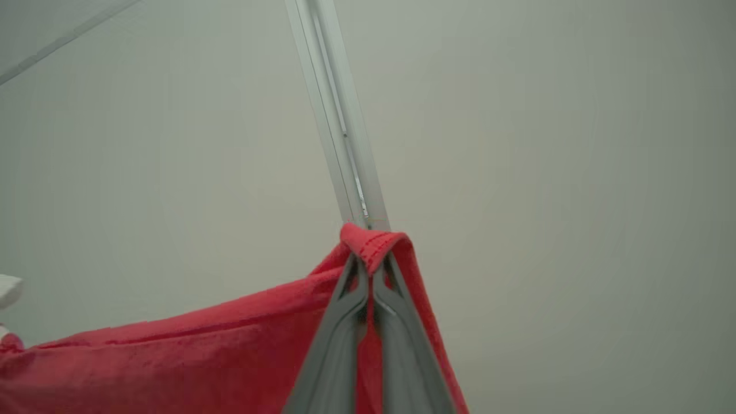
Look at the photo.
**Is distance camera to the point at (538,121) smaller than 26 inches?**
Yes

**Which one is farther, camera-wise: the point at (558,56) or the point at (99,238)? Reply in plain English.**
Comparing the point at (99,238) and the point at (558,56), the more distant object is the point at (99,238).

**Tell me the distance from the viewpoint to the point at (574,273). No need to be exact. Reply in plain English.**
The camera sees the point at (574,273) at a depth of 16 inches.

